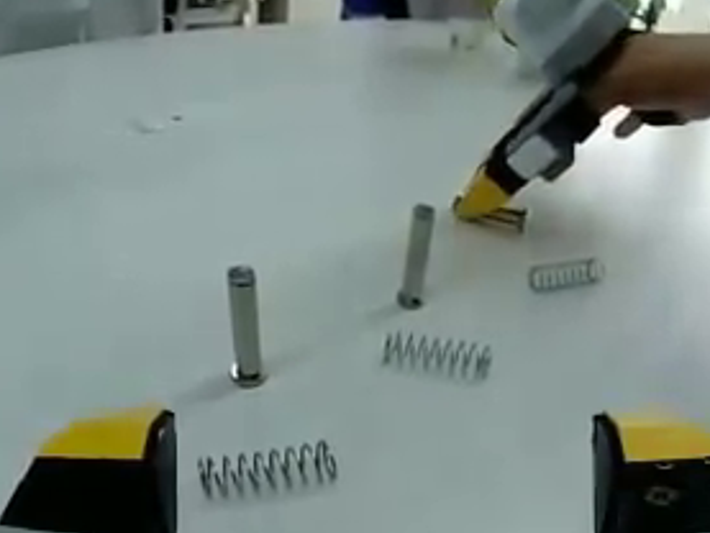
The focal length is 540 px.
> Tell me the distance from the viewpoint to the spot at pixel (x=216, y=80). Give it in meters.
About 0.74 meters from the camera.
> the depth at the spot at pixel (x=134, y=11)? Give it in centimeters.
It's 103 centimeters away.
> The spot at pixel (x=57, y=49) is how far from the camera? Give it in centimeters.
95 centimeters or so.
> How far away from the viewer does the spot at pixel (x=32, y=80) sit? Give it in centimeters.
Looks like 72 centimeters.
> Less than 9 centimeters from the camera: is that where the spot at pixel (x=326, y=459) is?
no
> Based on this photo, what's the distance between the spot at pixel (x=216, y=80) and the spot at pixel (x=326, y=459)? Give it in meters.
It's about 0.66 meters.
